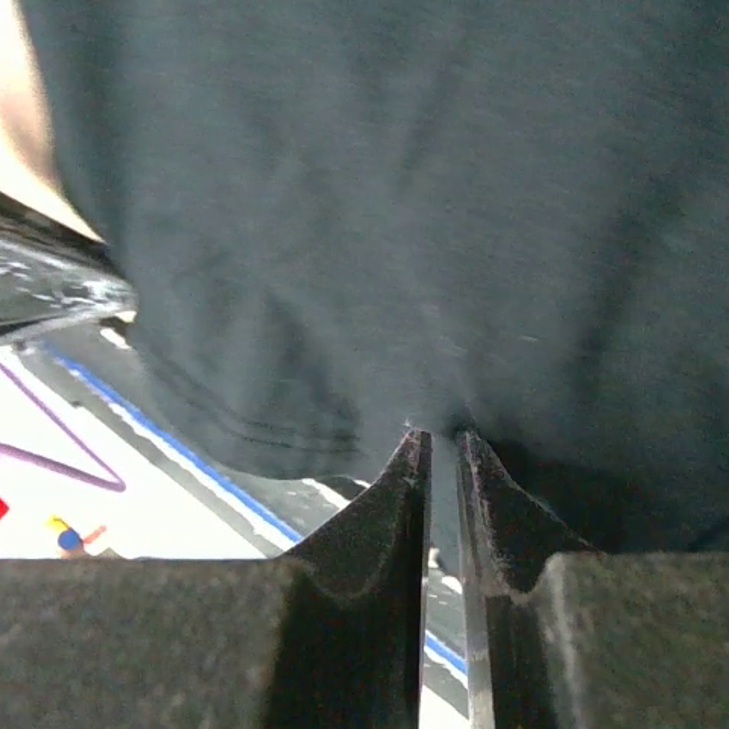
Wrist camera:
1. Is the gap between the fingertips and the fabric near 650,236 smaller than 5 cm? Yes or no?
No.
